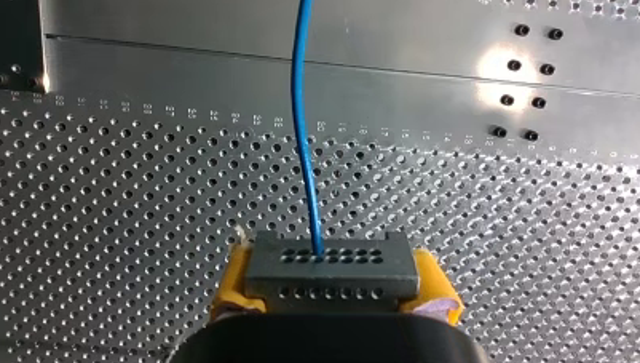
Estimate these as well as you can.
### How far is the point at <616, 202> from me, looking through this camera, in mm?
around 470 mm

### Along the viewing direction, how far away is the point at <318, 32>, in mm?
around 424 mm

### Tell me the distance from the viewpoint to the point at <82, 144>. (Unit: mm)
around 454 mm

### Distance of the point at <321, 123> from camera < 200 mm?
no

### Tell me the distance between the camera and the point at <415, 127>. (Unit: mm)
around 448 mm

### Camera distance of the point at <37, 146>, in mm?
around 456 mm

### Tell me how far into the scene the point at <88, 288> sits, measured from the camera. (Unit: mm)
around 498 mm

